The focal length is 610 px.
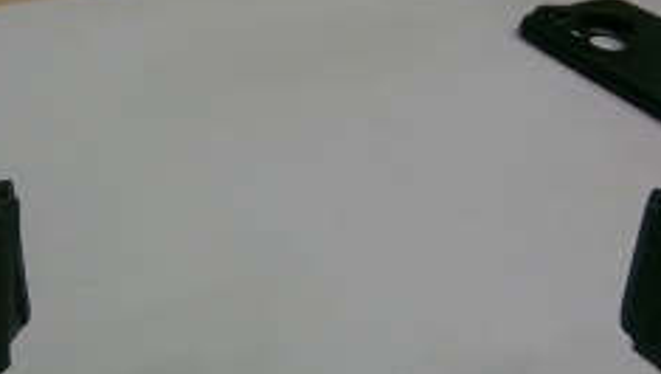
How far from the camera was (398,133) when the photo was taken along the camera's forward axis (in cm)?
28.2

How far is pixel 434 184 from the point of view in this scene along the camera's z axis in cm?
25.7

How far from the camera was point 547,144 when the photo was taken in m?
0.282

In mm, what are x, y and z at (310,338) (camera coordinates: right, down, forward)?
(-7, 48, 193)

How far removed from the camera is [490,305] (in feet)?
0.686

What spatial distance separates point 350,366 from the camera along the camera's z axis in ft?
0.612

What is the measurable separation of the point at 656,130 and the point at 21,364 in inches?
11.08

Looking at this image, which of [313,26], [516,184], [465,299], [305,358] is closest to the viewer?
[305,358]

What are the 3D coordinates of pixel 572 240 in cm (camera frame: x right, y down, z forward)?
(8.8, 2.0, 23.5)

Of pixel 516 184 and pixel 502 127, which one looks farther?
pixel 502 127

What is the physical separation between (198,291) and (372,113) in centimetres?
13.0

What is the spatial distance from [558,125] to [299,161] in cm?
12.3

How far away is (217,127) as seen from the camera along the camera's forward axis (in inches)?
11.01

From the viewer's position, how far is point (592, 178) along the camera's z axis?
0.868 ft

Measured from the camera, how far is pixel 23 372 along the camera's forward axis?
6.92 inches

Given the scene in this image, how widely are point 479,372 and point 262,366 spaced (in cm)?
6.5

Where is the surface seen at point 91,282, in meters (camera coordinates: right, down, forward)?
(-0.083, 0.033, 0.205)

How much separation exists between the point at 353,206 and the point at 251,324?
0.068 metres

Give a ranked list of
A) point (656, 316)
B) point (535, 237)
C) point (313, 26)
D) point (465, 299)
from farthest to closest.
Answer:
point (313, 26)
point (535, 237)
point (465, 299)
point (656, 316)

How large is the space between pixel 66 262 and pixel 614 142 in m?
0.238

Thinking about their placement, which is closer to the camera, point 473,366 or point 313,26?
point 473,366

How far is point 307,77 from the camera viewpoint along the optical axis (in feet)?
1.042

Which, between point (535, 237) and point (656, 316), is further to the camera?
point (535, 237)
